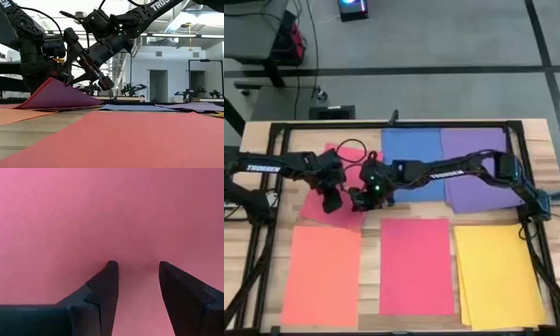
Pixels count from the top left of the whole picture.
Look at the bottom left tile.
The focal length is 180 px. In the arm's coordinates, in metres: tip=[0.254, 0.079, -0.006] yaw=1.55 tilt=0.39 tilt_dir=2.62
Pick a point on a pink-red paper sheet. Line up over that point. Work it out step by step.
Pink-red paper sheet: pixel (123, 201)
Going straight down, the gripper lands at: (140, 271)
Offset right in the picture ~ -0.012 m
Offset up in the picture ~ 0.043 m
Picture right, in the arm's axes = (cos(yaw), sin(yaw)) = (cos(1.55), sin(1.55)) = (0.021, 1.000)
Picture up, in the arm's axes = (-sin(yaw), cos(yaw)) = (-1.000, 0.021)
Move = offset right * picture right + offset up * picture up = -0.012 * (0.021, 1.000) + 0.043 * (-1.000, 0.021) = (-0.043, -0.011) m
Target = tip + move = (0.254, 0.079) + (-0.043, -0.011) = (0.211, 0.068) m
Distance to move = sqrt((-0.043)**2 + (-0.011)**2) = 0.044 m
Lined up already (within 0.02 m)? 0.044 >= 0.02, so no
